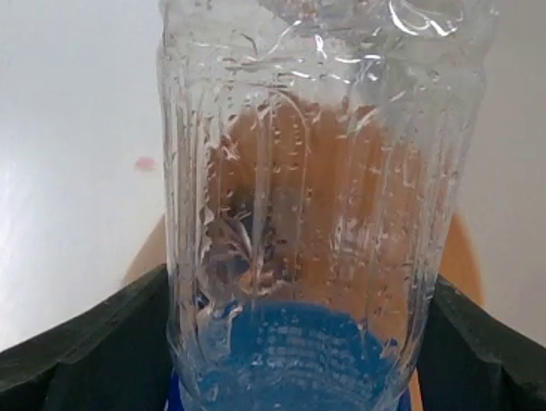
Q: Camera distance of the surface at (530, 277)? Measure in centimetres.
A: 61.1 cm
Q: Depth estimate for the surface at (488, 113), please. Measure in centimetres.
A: 67.8 cm
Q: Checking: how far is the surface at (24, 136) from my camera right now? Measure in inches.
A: 22.3 in
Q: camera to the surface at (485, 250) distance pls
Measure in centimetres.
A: 66.8 cm
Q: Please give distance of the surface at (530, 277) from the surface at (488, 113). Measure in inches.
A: 7.9 in
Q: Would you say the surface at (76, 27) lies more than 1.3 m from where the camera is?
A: no
